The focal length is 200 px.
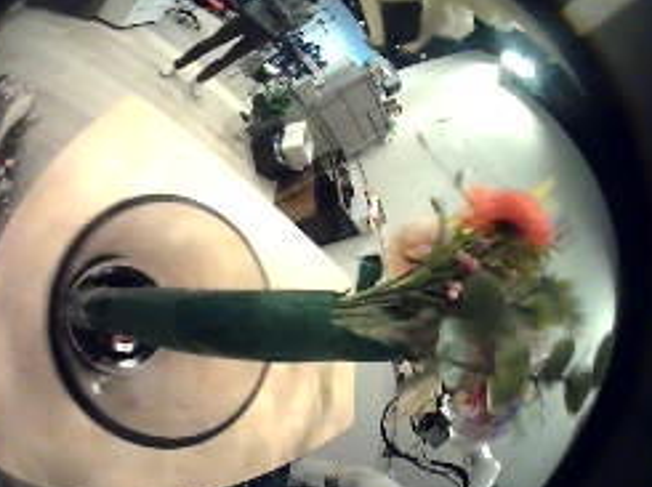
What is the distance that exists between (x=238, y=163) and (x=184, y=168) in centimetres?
155.7

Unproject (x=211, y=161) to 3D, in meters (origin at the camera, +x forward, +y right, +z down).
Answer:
(0.414, -0.267, -0.211)

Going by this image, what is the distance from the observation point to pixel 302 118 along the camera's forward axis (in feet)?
6.261

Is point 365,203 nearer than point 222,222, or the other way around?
point 222,222

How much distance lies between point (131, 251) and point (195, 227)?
0.061 meters

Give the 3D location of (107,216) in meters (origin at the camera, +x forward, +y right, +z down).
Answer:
(0.047, -0.084, -0.013)

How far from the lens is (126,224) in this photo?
0.208 ft

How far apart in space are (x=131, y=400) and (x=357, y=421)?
154.1 cm

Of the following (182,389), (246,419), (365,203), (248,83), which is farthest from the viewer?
(248,83)

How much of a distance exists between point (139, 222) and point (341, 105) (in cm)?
226.8

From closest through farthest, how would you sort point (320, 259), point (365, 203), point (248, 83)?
point (320, 259) → point (365, 203) → point (248, 83)

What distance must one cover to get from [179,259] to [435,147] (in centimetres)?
237.8

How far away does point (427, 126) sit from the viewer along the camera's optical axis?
6.678ft

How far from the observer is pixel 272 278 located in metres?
0.509

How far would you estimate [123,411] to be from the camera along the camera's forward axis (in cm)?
3.9

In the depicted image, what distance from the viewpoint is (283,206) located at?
1.917 m

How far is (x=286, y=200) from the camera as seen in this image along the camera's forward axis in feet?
6.380

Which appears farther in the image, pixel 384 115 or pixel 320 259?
pixel 384 115

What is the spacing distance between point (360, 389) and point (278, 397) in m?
1.072

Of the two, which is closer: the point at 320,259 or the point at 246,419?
the point at 246,419

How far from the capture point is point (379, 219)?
1.794 m

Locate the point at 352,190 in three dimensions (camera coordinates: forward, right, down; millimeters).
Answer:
(1765, 243, -463)

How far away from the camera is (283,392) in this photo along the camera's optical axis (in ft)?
1.368
